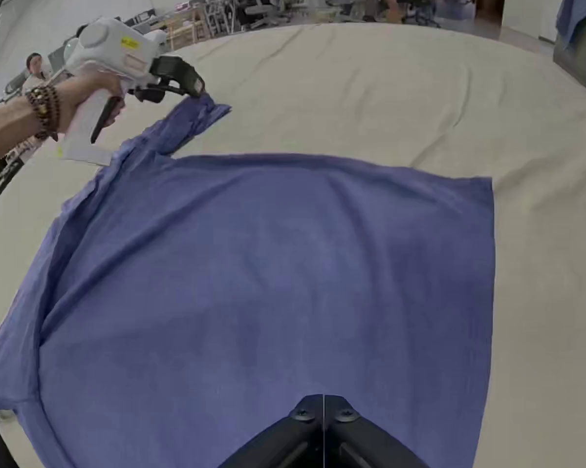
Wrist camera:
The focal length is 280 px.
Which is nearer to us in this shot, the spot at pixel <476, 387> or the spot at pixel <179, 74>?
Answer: The spot at pixel <476, 387>
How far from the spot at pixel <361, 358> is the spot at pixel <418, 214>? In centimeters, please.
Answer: 13.5 cm
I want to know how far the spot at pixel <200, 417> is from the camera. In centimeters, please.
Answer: 15.4 cm
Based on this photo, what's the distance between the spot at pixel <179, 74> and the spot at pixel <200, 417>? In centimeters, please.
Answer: 44.2 cm
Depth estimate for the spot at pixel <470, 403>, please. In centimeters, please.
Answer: 12.6 cm
